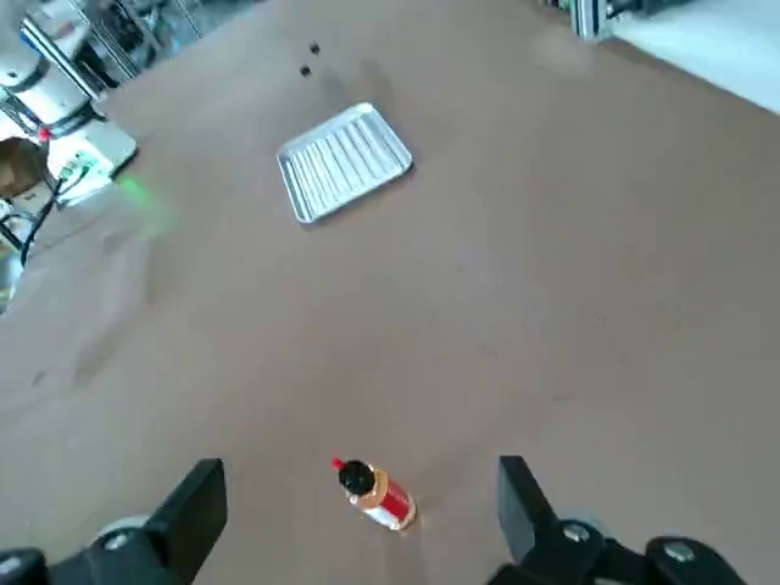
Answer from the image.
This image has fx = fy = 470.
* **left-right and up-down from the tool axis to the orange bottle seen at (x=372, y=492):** left: 0.01 meters, down: 0.11 meters
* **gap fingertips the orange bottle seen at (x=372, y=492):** 0.21 meters
